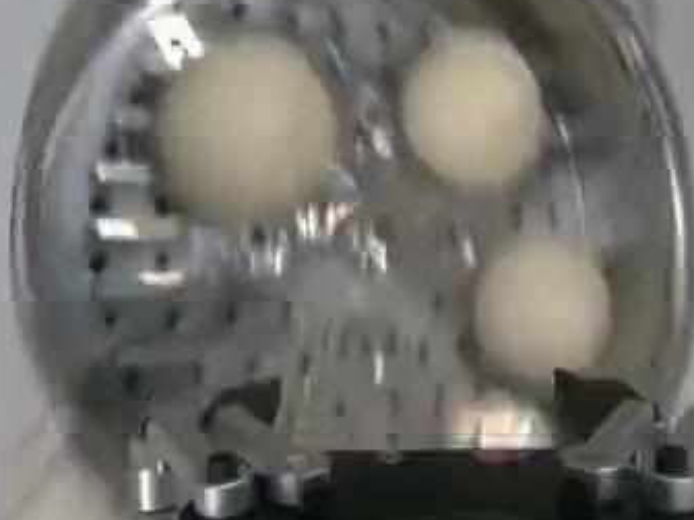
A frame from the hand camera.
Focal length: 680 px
Prompt: Estimate the distance from the camera to the steamer at x=58, y=252.
Options: 2586 mm | 263 mm | 563 mm | 1207 mm
Response: 263 mm

Prompt: is the camera less than 780 mm away from the surface at x=608, y=139
Options: Yes | No
Response: Yes

Prompt: Range to the surface at x=692, y=246?
Options: 222 mm | 314 mm
Response: 314 mm

